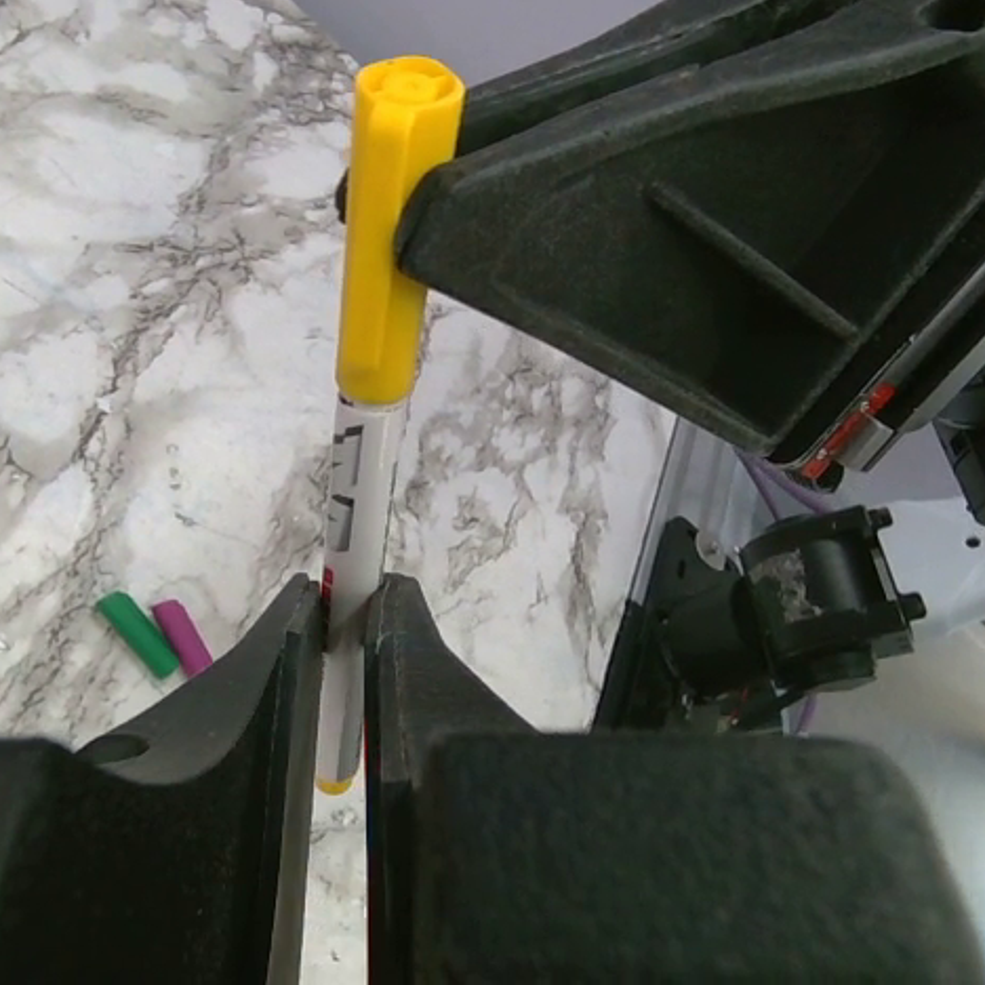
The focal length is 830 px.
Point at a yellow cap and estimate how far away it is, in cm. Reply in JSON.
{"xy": [407, 110], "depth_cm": 8.9}
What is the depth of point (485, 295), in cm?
10.4
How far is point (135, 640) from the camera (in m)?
0.336
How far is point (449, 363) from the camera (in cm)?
52.6
